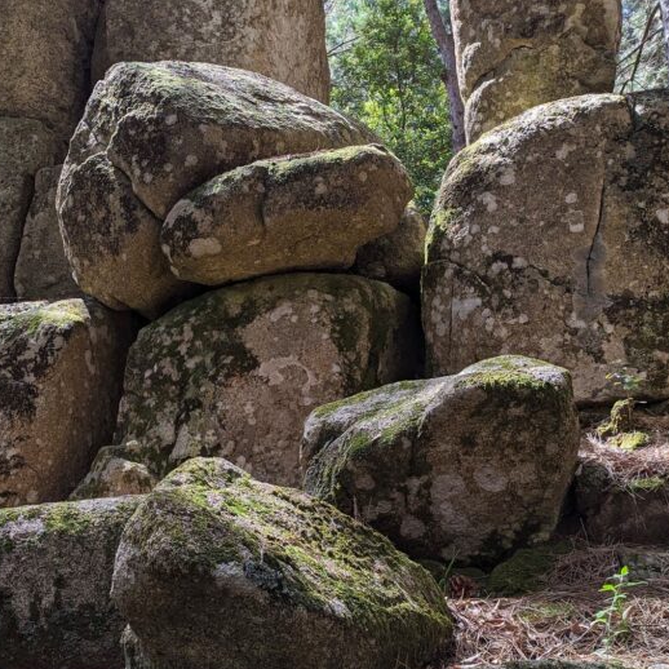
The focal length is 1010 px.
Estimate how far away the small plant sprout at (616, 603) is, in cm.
293.8
